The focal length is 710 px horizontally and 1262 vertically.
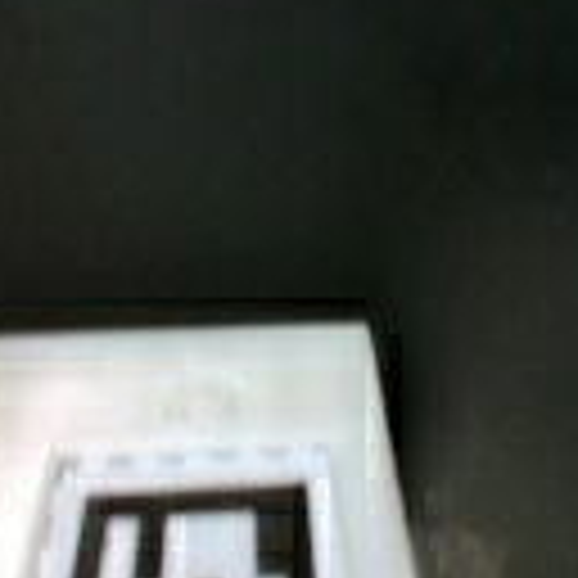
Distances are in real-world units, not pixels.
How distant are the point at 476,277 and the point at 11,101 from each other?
0.055 m

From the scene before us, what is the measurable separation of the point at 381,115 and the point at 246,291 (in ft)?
0.065

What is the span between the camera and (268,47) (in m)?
0.079

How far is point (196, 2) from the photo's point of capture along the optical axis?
78 millimetres

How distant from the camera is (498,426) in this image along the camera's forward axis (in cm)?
9.2

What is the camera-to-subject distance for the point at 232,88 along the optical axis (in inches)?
3.15

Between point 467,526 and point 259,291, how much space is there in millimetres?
33

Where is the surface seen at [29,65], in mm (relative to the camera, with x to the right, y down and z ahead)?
(-29, -14, 78)

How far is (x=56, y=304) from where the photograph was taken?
8.5 cm

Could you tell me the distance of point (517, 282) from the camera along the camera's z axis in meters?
0.087

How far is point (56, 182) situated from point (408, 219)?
0.041m

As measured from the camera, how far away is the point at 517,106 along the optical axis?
8.2 centimetres

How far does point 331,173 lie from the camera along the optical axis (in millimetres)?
83

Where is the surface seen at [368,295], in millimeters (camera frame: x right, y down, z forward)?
(10, 0, 86)

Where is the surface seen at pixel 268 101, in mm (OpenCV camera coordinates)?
(-2, -12, 81)

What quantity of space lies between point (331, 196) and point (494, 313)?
0.072 ft

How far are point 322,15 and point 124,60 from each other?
2.2cm

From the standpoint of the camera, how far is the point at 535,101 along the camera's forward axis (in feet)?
0.269
